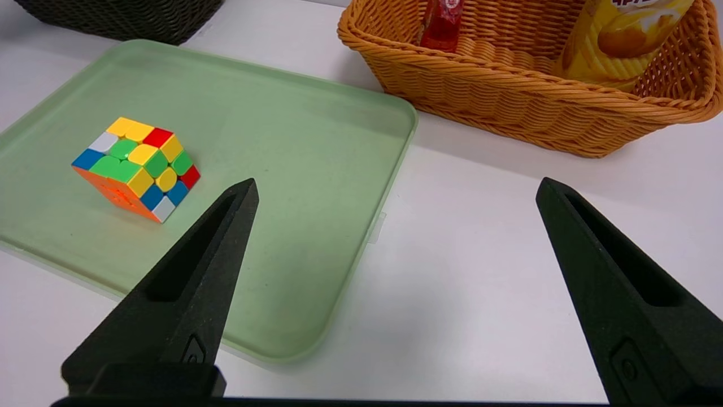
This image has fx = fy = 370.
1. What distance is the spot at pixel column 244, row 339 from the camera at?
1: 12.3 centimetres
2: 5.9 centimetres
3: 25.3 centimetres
3
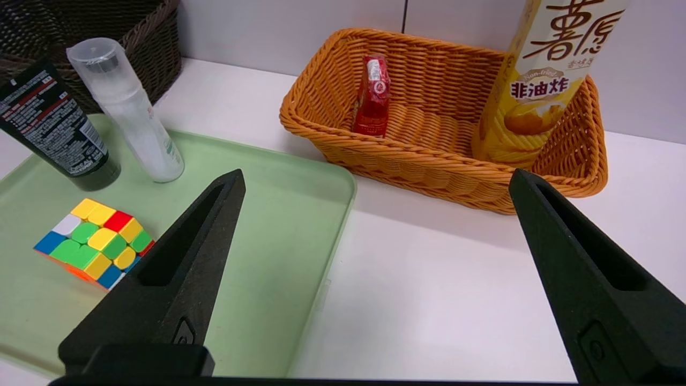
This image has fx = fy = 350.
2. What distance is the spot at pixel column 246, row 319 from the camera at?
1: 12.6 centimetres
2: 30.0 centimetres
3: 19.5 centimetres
2
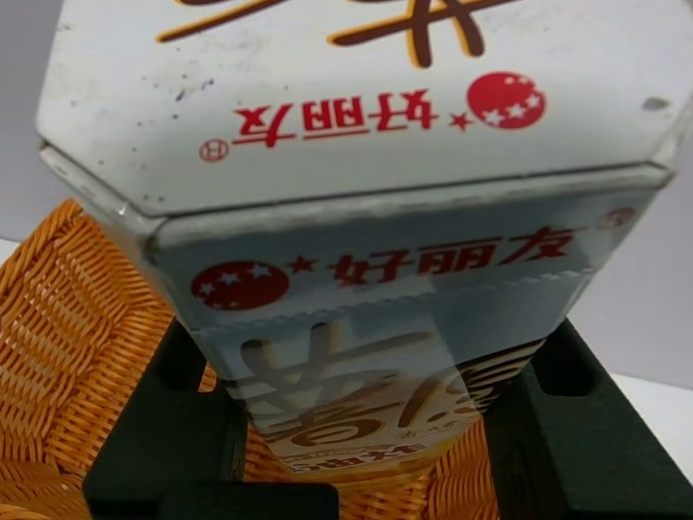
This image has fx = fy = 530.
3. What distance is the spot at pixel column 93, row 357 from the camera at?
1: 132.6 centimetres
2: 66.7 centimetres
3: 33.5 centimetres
3
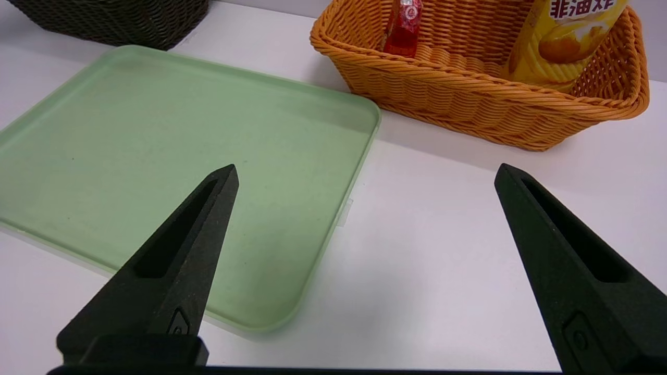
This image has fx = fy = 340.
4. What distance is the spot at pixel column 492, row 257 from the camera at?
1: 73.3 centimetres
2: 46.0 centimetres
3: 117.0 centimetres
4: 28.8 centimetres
4
